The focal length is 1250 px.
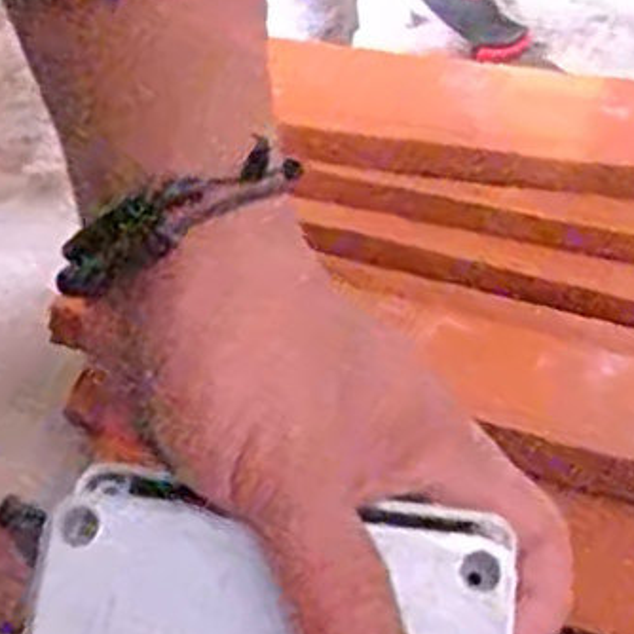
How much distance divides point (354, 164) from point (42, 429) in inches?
6.76

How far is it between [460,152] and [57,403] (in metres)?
0.199

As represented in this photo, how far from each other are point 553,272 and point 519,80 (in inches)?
3.52

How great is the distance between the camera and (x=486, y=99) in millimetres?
544

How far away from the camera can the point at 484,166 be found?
535 millimetres

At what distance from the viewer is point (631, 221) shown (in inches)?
20.41

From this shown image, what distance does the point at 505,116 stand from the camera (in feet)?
1.764

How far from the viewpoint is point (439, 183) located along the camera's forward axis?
21.24 inches

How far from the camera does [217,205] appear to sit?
276 mm

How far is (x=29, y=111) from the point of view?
64.2 cm

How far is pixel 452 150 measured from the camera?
537mm

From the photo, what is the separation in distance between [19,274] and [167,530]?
0.329m

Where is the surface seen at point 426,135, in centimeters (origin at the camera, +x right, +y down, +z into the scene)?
(4.7, -7.9, 54.2)

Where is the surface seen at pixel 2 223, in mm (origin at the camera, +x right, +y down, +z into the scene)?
(-146, -44, 603)

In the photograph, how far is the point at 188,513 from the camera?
0.279 metres

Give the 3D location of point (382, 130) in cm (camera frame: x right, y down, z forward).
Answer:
(2.9, -8.1, 54.6)

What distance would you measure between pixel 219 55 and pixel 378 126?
261mm
